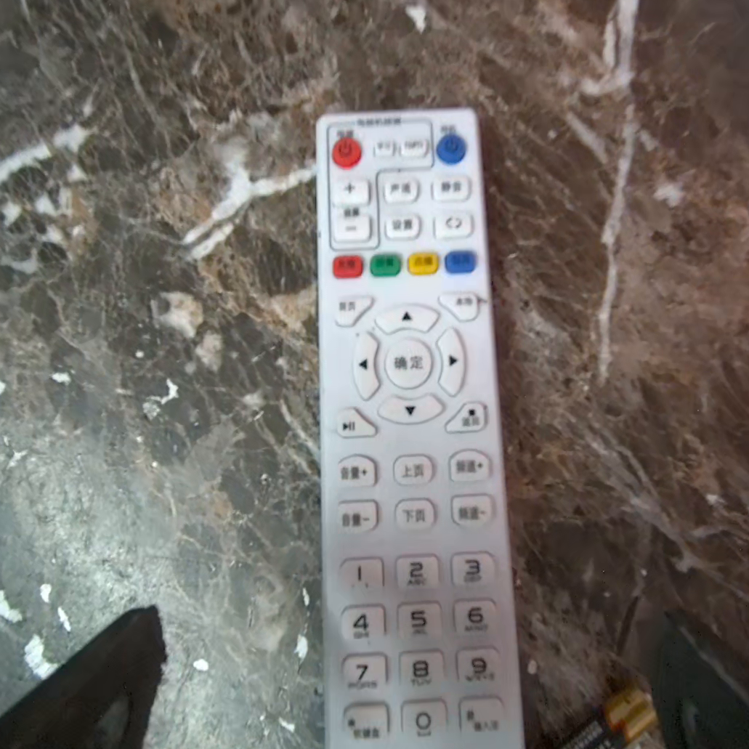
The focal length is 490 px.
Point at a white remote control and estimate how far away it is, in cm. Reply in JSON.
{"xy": [424, 713], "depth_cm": 12.4}
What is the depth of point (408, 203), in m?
0.14
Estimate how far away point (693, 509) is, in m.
0.15
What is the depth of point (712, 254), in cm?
15.8
